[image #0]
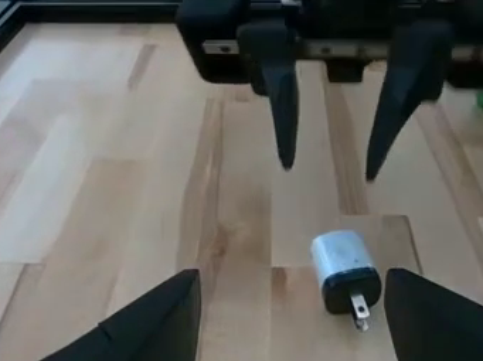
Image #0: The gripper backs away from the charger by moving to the left.
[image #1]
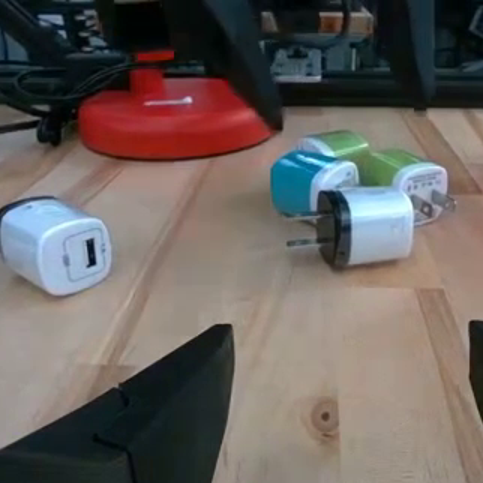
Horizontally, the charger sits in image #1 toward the left.
